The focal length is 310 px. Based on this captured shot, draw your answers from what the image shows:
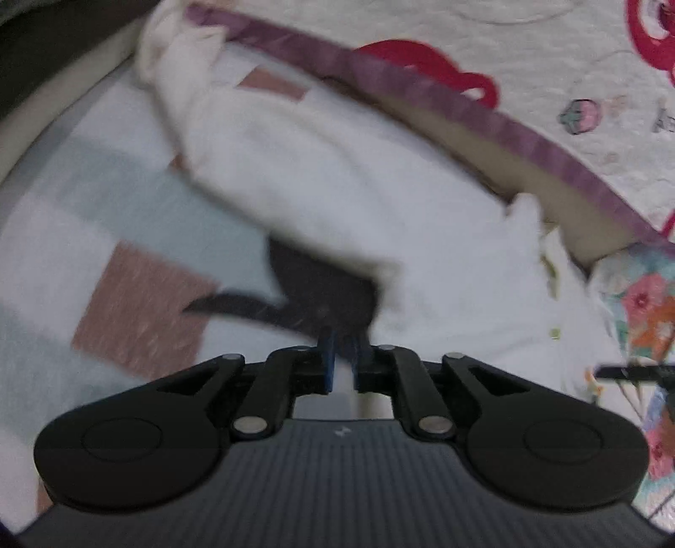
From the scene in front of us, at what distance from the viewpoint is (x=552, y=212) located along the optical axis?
465 millimetres

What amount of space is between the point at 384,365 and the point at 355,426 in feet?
0.124

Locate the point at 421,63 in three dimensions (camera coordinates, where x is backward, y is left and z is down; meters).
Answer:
(-0.330, -0.105, -0.267)

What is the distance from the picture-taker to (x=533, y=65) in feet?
0.949

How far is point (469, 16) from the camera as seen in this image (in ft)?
0.867

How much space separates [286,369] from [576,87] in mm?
500

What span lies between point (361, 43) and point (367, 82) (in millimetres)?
56

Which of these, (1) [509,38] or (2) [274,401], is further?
(1) [509,38]

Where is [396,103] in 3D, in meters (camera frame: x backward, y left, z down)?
(-0.381, -0.078, -0.228)

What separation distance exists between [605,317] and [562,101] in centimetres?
56.6

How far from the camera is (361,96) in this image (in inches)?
14.94

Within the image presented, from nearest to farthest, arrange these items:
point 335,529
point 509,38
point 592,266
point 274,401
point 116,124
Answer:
point 335,529
point 274,401
point 116,124
point 509,38
point 592,266

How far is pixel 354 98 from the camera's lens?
15.08 inches

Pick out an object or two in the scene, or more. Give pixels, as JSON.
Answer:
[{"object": "sleeve", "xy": [295, 186]}]

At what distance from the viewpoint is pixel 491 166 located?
43.4 cm

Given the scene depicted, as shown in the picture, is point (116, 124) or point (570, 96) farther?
point (570, 96)

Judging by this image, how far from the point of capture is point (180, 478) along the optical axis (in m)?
0.042

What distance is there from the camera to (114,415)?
0.053 m
